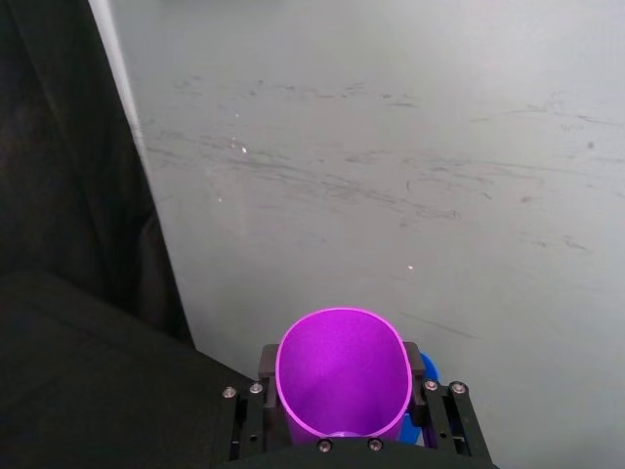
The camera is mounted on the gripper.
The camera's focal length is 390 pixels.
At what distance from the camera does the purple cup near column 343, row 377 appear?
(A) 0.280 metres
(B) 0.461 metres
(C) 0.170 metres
C
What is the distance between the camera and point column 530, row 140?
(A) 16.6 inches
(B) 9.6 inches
A
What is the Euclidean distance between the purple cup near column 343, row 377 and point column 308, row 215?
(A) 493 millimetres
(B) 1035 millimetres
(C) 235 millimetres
A
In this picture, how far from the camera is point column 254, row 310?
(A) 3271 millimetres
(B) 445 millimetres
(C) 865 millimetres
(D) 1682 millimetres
C
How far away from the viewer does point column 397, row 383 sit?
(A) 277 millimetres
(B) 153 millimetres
B
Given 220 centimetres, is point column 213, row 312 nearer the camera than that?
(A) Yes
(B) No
A
